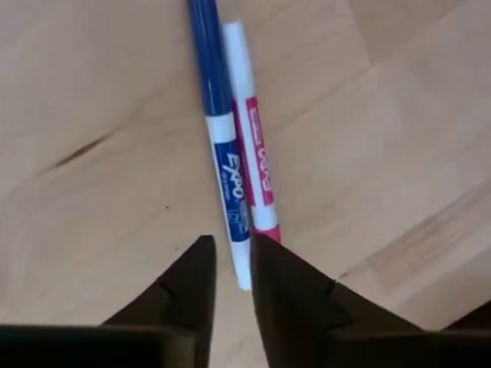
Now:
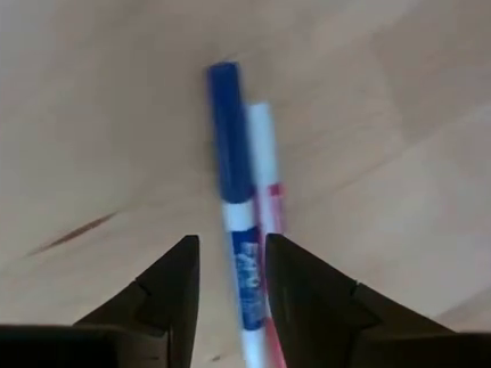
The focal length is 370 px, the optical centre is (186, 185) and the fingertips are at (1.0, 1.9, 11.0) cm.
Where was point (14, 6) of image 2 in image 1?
out of view
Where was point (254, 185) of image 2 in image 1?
[233, 99]
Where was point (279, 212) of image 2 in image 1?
[257, 123]
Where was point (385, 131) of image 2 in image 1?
[351, 49]
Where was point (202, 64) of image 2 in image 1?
out of view
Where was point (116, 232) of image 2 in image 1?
[114, 151]
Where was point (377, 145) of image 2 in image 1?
[344, 63]
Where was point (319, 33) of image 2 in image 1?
out of view
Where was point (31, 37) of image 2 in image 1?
out of view
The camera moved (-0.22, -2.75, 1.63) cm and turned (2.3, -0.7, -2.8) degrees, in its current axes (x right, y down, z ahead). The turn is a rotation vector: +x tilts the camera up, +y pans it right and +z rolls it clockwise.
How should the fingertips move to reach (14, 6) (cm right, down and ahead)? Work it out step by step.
Match in image 1: out of view, so can't triangulate
Depth: about 10.7 cm
Right of the camera: about -5.1 cm
Down from the camera: about -5.3 cm
From the fingertips = (right, down, depth) - fingertips = (-5.1, -5.3, 10.7) - (1.0, 1.9, 11.0) = (-6.1, -7.2, -0.3) cm
Would the fingertips close on that exact spot? no
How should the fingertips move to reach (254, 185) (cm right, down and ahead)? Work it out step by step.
Match in image 1: (233, 99)
Lens distortion: small
Without the rotation = (233, 99) rotated by (-2.3, 0.7, 2.8) degrees = (241, 117)
Parallax in y = 117 - 185 = -68 px
Pixels from centre = 117 - 185 = -68 px
Depth = (focal length * move down - pixels from centre * move ahead) / parallax = (370 * (-2.75) - (-68) * 1.63) / (-68) = (-1017.5 - (-110.84)) / (-68) = -906.66 / (-68) = 13.3 cm
Right of the camera = (x - centre x) * depth / focal length = (254 - 186) * 13.3 / 370 = 2.4 cm
Down from the camera = (y - centre y) * depth / focal length = (185 - 185) * 13.3 / 370 = 0.0 cm
From the fingertips = (right, down, depth) - fingertips = (2.4, 0.0, 13.3) - (1.0, 1.9, 11.0) = (1.4, -1.9, 2.3) cm
Would the fingertips close on that exact spot? no
